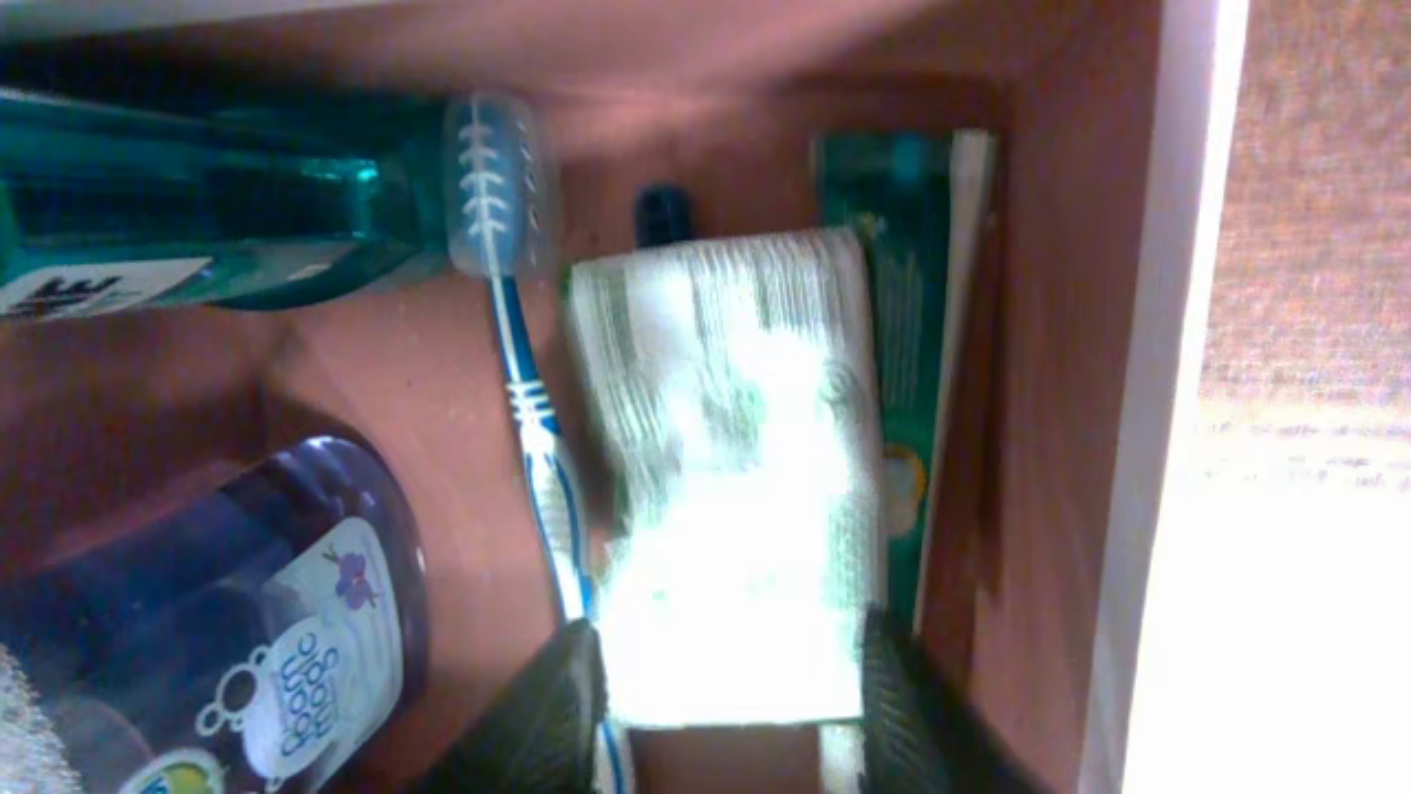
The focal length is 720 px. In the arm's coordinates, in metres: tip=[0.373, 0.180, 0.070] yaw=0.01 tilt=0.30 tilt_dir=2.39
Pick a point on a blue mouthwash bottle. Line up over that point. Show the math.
Blue mouthwash bottle: at (212, 640)
Where the gripper would land: (735, 564)
Error right in the image ~ -0.097 m
Error up in the image ~ -0.021 m
Image right, in the arm's axes = (cos(yaw), sin(yaw)) = (cos(0.01), sin(0.01)) = (1.000, 0.010)
Image up, in the arm's axes = (-sin(yaw), cos(yaw)) = (-0.010, 1.000)
Move = error right * image right + error up * image up = -0.097 * (1.000, 0.010) + (-0.021) * (-0.010, 1.000) = (-0.097, -0.022) m
New position = tip + move = (0.373, 0.180) + (-0.097, -0.022) = (0.276, 0.158) m
Length of the move = sqrt((-0.097)**2 + (-0.022)**2) = 0.099 m
Lined up already (within 0.02 m)? 0.099 >= 0.02, so no
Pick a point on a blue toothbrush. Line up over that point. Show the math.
Blue toothbrush: at (501, 210)
Where the gripper would land: (735, 564)
Error right in the image ~ -0.053 m
Error up in the image ~ 0.059 m
Image right, in the arm's axes = (cos(yaw), sin(yaw)) = (cos(0.01), sin(0.01)) = (1.000, 0.010)
Image up, in the arm's axes = (-sin(yaw), cos(yaw)) = (-0.010, 1.000)
Move = error right * image right + error up * image up = -0.053 * (1.000, 0.010) + 0.059 * (-0.010, 1.000) = (-0.054, 0.058) m
New position = tip + move = (0.373, 0.180) + (-0.054, 0.058) = (0.319, 0.238) m
Length of the move = sqrt((-0.054)**2 + 0.058**2) = 0.079 m
Lined up already (within 0.02 m)? 0.079 >= 0.02, so no
